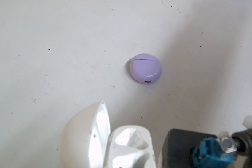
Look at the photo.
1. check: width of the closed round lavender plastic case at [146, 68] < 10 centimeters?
yes
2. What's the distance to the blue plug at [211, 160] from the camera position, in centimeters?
9.3 centimeters
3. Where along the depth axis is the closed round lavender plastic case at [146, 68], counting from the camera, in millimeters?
296 millimeters
